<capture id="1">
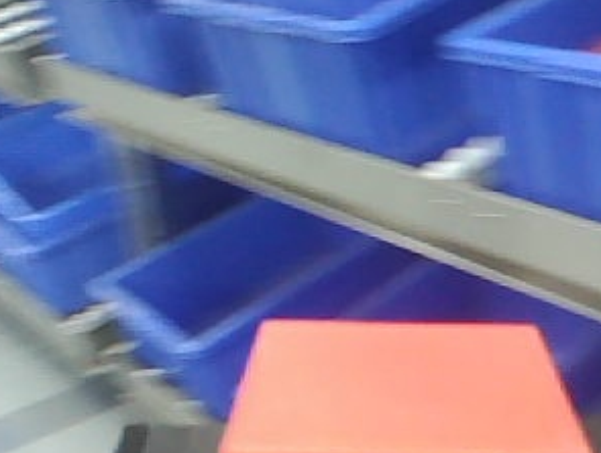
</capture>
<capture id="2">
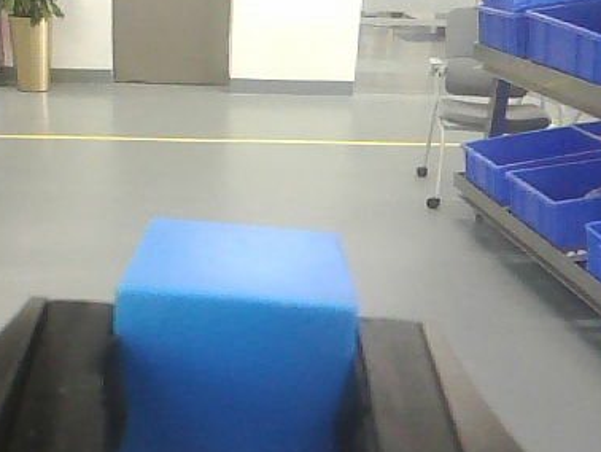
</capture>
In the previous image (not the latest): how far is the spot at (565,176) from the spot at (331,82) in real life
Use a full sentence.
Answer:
The spot at (331,82) and the spot at (565,176) are 25.8 centimetres apart.
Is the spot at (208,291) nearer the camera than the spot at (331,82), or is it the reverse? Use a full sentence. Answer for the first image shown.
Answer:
When the spot at (208,291) and the spot at (331,82) are compared by distance to the camera, the closer is the spot at (331,82).
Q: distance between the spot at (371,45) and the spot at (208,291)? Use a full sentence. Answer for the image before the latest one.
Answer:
The Euclidean distance from the spot at (371,45) to the spot at (208,291) measures 108.3 centimetres.
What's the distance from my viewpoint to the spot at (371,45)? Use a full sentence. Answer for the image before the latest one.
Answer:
The estimated depth of the spot at (371,45) from the camera is 92.7 centimetres.
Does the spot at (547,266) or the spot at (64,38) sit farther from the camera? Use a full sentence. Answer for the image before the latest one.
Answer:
Between the spot at (547,266) and the spot at (64,38), the one lying at greater depth is the spot at (64,38).
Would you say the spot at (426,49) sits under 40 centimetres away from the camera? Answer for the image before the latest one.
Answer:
No
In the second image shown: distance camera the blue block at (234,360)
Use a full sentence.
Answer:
The camera is separated from the blue block at (234,360) by 10.2 centimetres.
